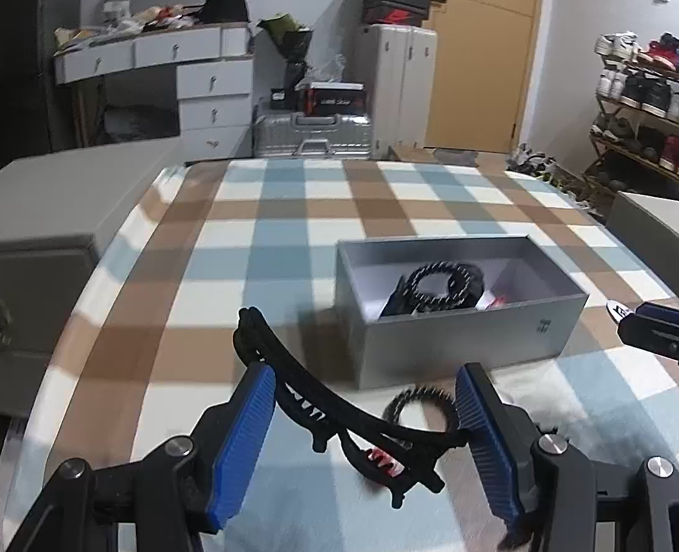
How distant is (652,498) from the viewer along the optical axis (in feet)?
0.15

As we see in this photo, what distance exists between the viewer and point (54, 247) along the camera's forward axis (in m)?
0.33

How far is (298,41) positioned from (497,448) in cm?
197.0

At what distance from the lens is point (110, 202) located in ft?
1.27

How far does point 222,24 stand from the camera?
4.399 ft

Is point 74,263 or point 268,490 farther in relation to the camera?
point 74,263

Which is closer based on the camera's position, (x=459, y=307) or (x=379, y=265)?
(x=459, y=307)

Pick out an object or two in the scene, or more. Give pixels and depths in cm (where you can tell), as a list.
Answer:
- small black beaded bracelet (421,406)
- grey open box (459,343): 24.7 cm

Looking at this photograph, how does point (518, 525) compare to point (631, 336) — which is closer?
point (518, 525)

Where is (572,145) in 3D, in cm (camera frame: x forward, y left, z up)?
(192.6, -139.1, 79.8)

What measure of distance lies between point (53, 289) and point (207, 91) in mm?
1427

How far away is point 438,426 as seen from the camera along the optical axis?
0.23 metres

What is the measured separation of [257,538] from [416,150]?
174.2 centimetres

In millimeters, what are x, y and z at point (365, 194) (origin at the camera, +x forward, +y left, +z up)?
(539, -36, 115)

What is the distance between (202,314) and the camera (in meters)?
0.31

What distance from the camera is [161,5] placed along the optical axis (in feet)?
4.85

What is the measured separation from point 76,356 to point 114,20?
1.84m

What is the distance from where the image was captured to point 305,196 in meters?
0.52
